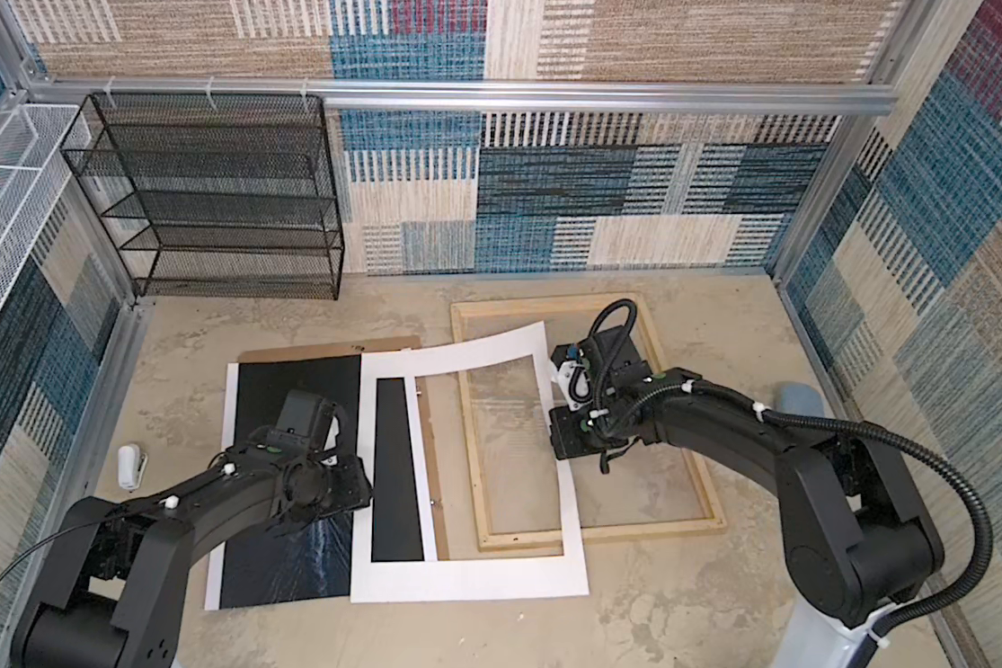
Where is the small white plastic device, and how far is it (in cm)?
(131, 463), 96.4 cm
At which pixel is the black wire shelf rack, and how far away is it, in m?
(201, 195), 1.129 m
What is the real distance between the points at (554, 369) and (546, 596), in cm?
29.5
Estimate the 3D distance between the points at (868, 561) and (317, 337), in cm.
84.5
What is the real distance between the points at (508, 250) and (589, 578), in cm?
59.6
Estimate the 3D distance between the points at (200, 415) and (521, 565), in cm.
53.1
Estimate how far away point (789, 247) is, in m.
1.22
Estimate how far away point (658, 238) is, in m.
1.23
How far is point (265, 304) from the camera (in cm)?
120.6
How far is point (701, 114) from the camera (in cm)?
104.4
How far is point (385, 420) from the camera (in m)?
1.04
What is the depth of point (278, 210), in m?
1.16
